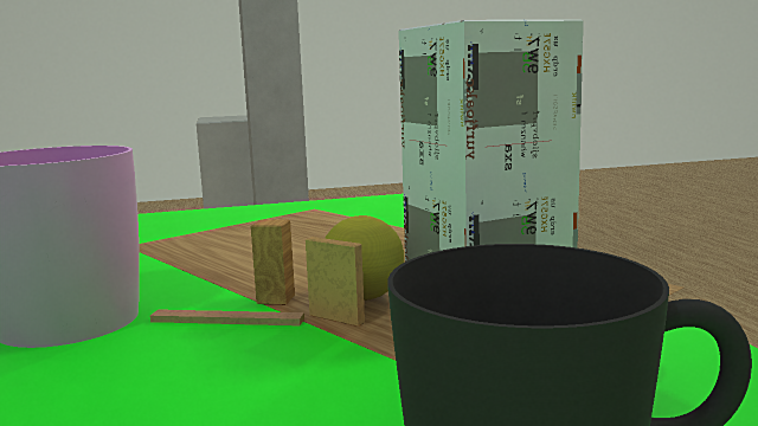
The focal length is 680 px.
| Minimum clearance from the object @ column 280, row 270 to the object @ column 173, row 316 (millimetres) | 24 |
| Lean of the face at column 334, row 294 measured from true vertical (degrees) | 0 |
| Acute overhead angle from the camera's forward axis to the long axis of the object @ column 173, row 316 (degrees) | 81 |
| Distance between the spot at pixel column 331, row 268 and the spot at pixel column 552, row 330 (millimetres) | 233 |
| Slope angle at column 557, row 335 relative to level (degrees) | 87 |
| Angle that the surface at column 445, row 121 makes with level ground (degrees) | 90 |
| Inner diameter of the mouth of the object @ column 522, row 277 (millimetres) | 92 |
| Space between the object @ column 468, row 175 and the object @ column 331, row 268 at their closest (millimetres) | 36 |
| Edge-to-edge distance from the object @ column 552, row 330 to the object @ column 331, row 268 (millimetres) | 123 |
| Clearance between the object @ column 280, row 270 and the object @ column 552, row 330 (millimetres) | 184 |
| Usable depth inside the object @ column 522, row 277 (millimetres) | 75 |
